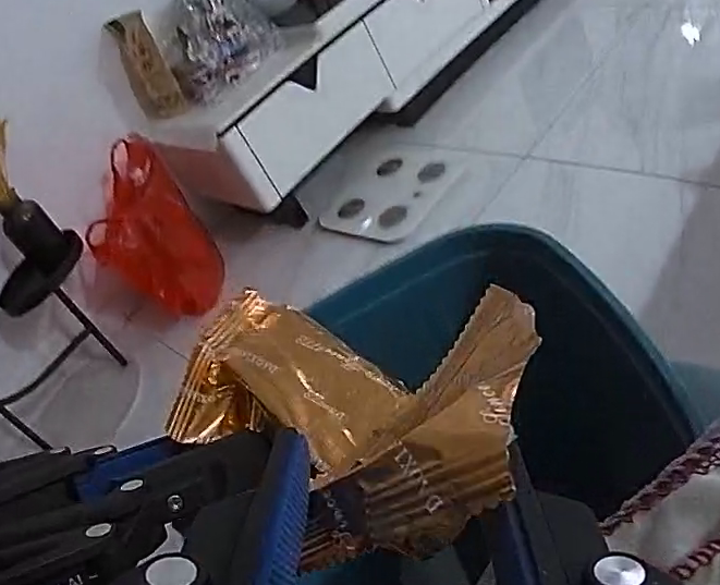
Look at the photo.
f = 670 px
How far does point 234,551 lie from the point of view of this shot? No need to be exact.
9 centimeters
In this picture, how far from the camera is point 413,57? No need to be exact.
168 centimeters
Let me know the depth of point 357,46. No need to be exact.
156 centimeters
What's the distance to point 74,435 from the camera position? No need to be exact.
141 centimeters
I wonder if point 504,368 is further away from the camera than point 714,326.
no
